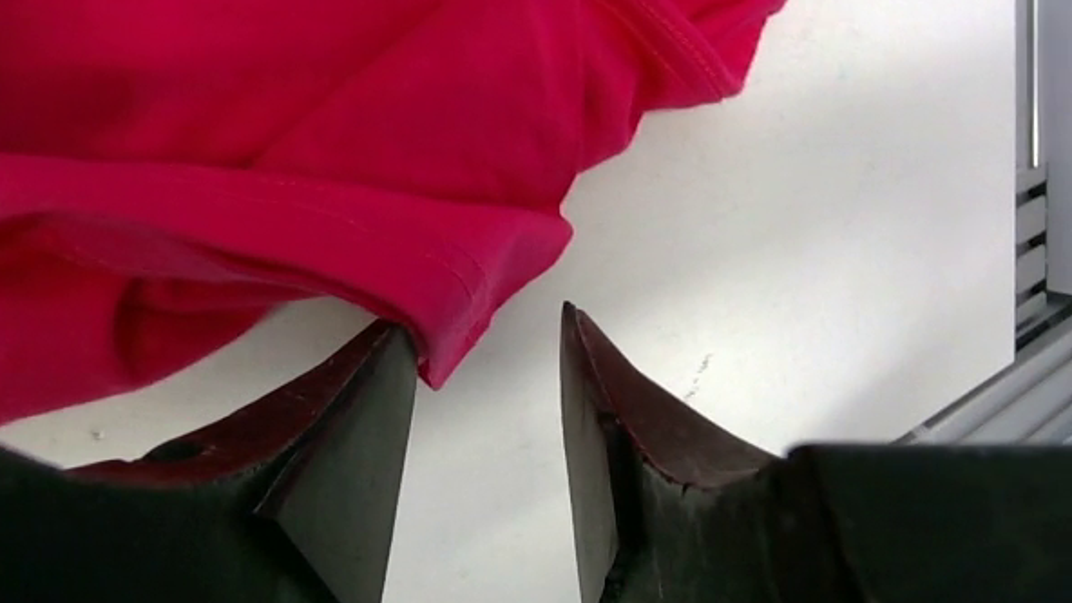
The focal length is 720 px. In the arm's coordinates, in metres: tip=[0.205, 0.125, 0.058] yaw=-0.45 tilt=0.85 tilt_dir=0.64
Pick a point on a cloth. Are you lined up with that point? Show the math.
Cloth: pixel (254, 60)
Where the gripper would land if it went straight down: (469, 317)
Offset right in the image ≈ -0.038 m
Offset up in the image ≈ 0.057 m
Image right, in the arm's axes = (cos(yaw), sin(yaw)) = (cos(-0.45), sin(-0.45)) = (0.900, -0.435)
Image up, in the arm's axes = (-sin(yaw), cos(yaw)) = (0.435, 0.900)
Move = offset right × image right + offset up × image up = -0.038 × (0.900, -0.435) + 0.057 × (0.435, 0.900) = (-0.009, 0.068) m
Goal = tip + move = (0.205, 0.125) + (-0.009, 0.068) = (0.196, 0.193) m
Distance to move = √((-0.009)² + 0.068²) = 0.069 m
Lined up (within 0.02 m)? 0.069 ≥ 0.02, so no
